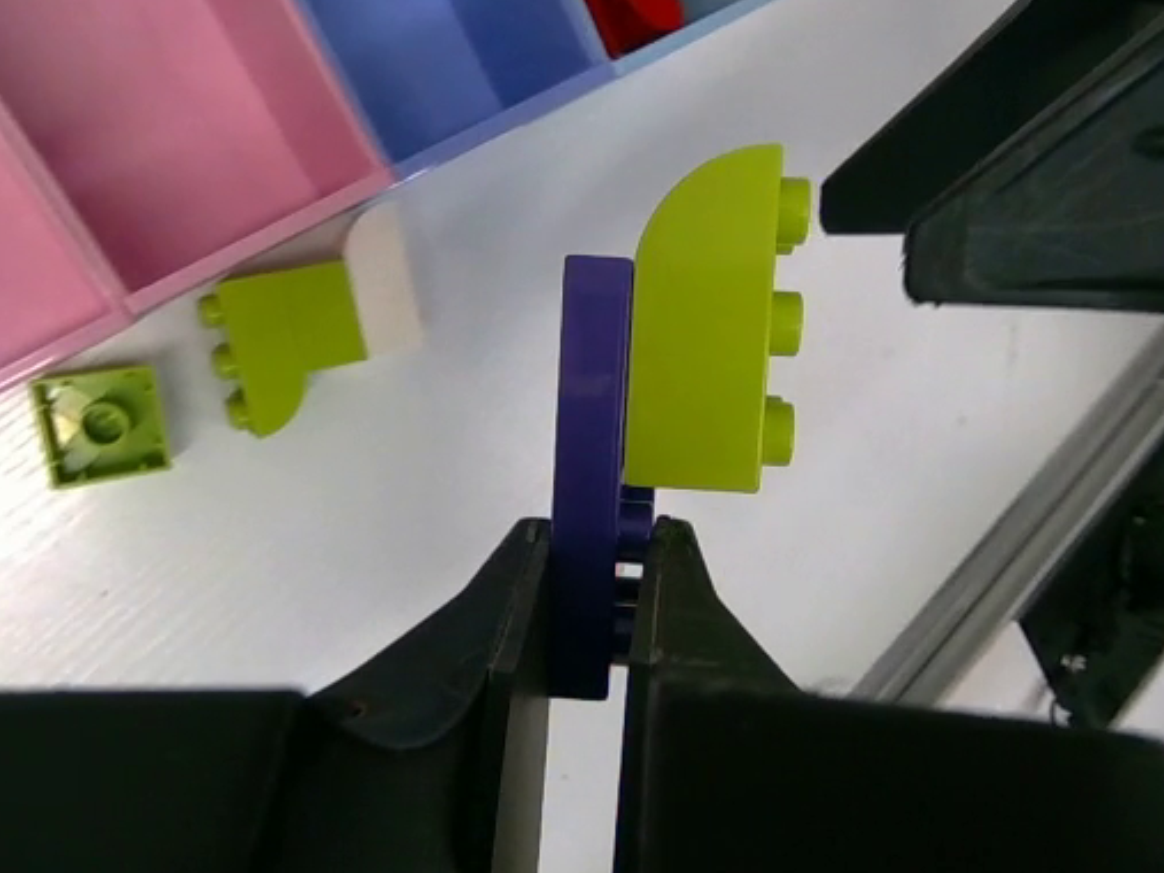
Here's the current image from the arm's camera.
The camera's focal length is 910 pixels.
Compared with the thin dark blue lego @ <591, 375>, the whitish lego @ <393, 279> sits to the left in the photo.
toward the yellow-green lego @ <705, 331>, the camera-relative depth direction for the small square green lego @ <102, 423>: closer
The whitish lego @ <393, 279> is the target; the vertical direction the small square green lego @ <102, 423> needs to travel in the image is up.
Toward the yellow-green lego @ <705, 331>, the thin dark blue lego @ <591, 375> needs a camera-frame move of 0.016 m right, 0.006 m up and 0.001 m back.
